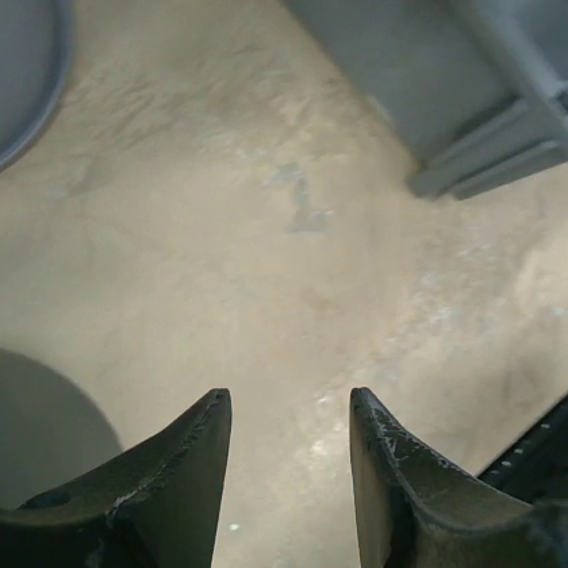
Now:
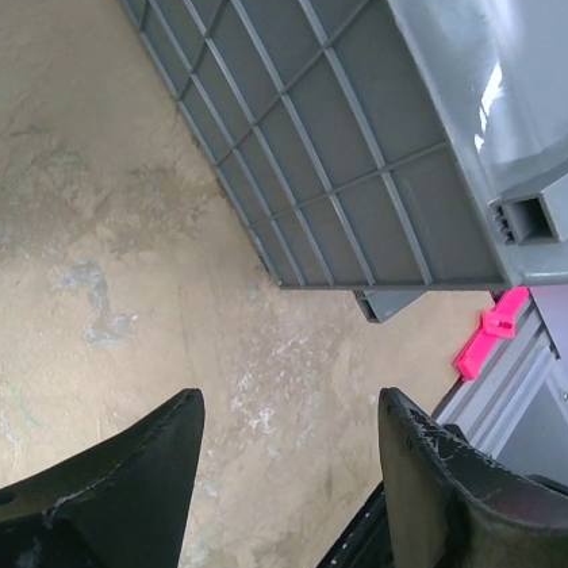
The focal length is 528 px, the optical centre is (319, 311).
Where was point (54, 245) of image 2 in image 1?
[265, 147]
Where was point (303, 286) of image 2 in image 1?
[487, 181]
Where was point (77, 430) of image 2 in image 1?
[280, 305]
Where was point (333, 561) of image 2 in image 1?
[505, 463]
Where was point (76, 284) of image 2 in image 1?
[281, 181]
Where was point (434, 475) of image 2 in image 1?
on the gripper
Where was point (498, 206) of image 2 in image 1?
moved
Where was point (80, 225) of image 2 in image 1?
[286, 130]
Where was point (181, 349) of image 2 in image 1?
[369, 244]
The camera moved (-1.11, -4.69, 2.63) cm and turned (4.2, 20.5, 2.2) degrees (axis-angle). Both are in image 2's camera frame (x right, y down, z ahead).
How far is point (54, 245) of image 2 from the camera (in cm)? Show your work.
Same point in image 1: (265, 147)
Lens distortion: small
Without the rotation = (265, 147) rotated by (-4.2, -20.5, -2.2) degrees = (55, 180)
Disparity in y = 180 − 245 = -65 px
Pixels from centre = 180 − 311 = -131 px
Depth = (focal length × move down − pixels from centre × move ahead) / disparity = (528 × (-4.69) − (-131) × 2.63) / (-65) = (-2476.32 − (-344.53)) / (-65) = -2131.79 / (-65) = 32.8 cm
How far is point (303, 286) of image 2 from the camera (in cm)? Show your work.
Same point in image 1: (487, 181)
Lens distortion: small
Without the rotation = (487, 181) rotated by (-4.2, -20.5, -2.2) degrees = (288, 224)
Disparity in y = 224 − 286 = -62 px
Pixels from centre = 224 − 311 = -87 px
Depth = (focal length × move down − pixels from centre × move ahead) / disparity = (528 × (-4.69) − (-87) × 2.63) / (-62) = (-2476.32 − (-228.81)) / (-62) = -2247.51 / (-62) = 36.3 cm
